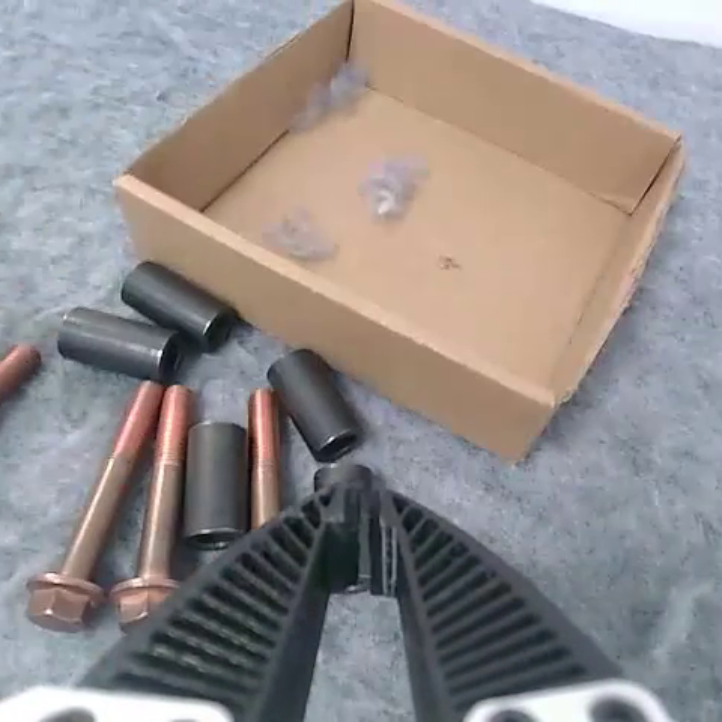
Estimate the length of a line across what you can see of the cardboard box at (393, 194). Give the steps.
Physical size ~ 16.7 cm
Endpoints: (213, 102), (620, 311)
Size in pixels = sqrt((620 - 213)**2 + (311 - 102)**2) = 458 px
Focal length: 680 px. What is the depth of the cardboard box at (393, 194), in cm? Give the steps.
Depth = focal length * physical size / size in pixels = 680 * 16.7 / 458 = 24.8 cm
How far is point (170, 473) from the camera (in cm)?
19.7
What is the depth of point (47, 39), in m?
0.323
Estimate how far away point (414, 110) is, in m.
0.327
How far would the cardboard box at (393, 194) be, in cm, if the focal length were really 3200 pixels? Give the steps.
Depth = focal length * physical size / size in pixels = 3200 * 16.7 / 458 = 116.7 cm
